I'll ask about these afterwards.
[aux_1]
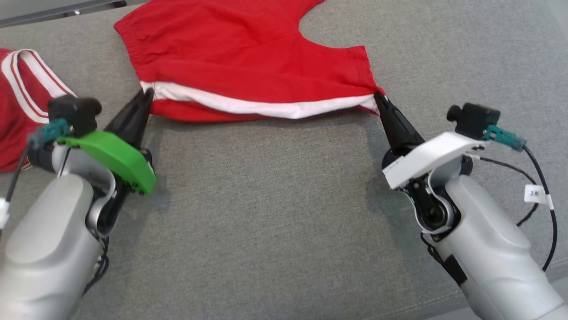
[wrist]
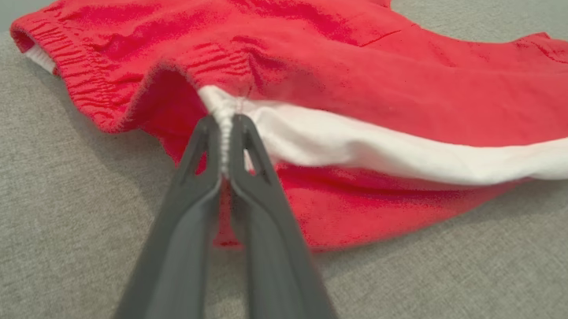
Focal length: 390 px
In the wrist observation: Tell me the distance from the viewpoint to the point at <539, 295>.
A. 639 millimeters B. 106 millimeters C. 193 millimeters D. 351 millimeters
C. 193 millimeters
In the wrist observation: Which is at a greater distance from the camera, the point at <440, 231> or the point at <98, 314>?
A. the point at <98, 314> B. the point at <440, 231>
B. the point at <440, 231>
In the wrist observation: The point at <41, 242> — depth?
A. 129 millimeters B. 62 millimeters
A. 129 millimeters
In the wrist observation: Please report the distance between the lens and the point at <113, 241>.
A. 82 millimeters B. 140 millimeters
B. 140 millimeters
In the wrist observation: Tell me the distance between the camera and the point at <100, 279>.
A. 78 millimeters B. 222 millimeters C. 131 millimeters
C. 131 millimeters
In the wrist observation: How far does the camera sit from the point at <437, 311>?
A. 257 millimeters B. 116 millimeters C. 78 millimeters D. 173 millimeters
D. 173 millimeters
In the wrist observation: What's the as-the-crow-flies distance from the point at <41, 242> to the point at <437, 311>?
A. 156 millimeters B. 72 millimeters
A. 156 millimeters
